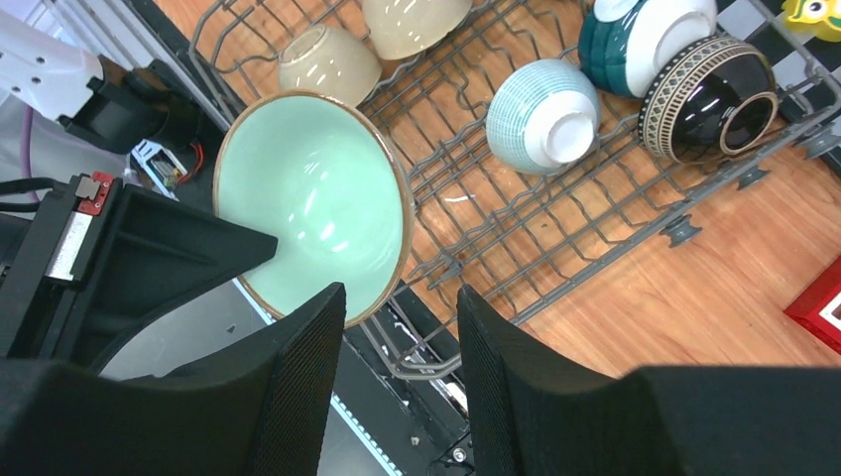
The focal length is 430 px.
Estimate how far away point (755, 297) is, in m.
0.414
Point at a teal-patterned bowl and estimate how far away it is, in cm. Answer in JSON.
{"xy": [544, 111], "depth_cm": 36.9}
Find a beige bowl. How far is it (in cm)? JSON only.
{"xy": [331, 66], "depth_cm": 42.0}
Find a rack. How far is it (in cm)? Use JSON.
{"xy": [518, 233], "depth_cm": 46.2}
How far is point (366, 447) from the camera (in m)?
0.489
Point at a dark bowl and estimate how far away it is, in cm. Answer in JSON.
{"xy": [708, 113], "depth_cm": 33.9}
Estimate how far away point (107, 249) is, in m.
0.186
